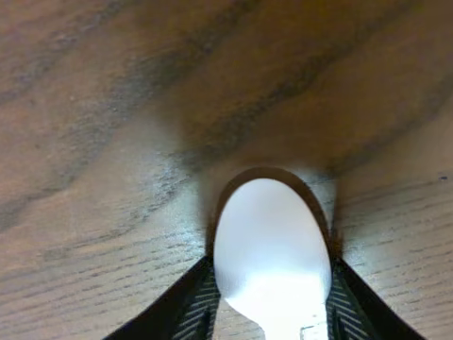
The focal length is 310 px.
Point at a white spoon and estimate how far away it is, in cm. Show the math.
Position in the image: (272, 263)
Opposite edges: (221, 211), (322, 303)
Span in the image = √((322 − 221)² + (303 − 211)²) = 137 px
Actual span ≈ 4.1 cm
Depth = focal length × actual span / span in the image = 310 × 4.1 / 137 = 9.3 cm
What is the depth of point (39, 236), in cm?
9.3
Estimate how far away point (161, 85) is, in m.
0.070
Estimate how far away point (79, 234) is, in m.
0.092
